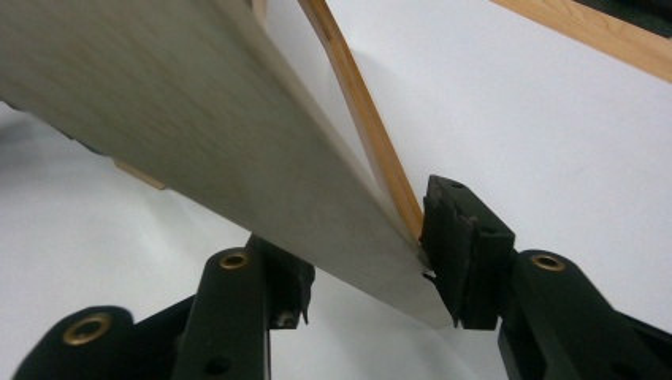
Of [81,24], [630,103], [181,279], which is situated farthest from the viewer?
[630,103]

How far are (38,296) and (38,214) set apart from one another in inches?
2.50

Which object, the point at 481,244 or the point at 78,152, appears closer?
the point at 481,244

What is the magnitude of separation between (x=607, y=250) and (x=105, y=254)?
30.5 cm

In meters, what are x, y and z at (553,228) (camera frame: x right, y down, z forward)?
(0.134, 0.024, 0.209)

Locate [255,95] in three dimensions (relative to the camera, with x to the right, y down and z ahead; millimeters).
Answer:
(-10, -12, 44)

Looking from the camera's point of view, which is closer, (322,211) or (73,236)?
(322,211)

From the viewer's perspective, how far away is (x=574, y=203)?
218mm

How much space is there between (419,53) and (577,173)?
163mm

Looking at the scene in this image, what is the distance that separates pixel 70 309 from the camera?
0.198 metres

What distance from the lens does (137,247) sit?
8.57 inches

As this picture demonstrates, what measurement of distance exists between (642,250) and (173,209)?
0.290 m

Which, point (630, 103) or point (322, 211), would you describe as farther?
point (630, 103)

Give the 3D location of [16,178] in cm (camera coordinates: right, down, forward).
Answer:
(-23.7, -0.9, 25.5)

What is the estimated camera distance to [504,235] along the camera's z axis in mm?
71

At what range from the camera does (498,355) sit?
173mm

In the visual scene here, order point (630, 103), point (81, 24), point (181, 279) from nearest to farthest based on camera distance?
point (81, 24)
point (181, 279)
point (630, 103)

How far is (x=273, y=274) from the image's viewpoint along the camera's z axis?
75 millimetres

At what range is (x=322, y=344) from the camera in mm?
181

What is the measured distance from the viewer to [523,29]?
0.321 m

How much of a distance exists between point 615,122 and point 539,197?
0.320ft

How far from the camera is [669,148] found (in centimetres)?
23.7
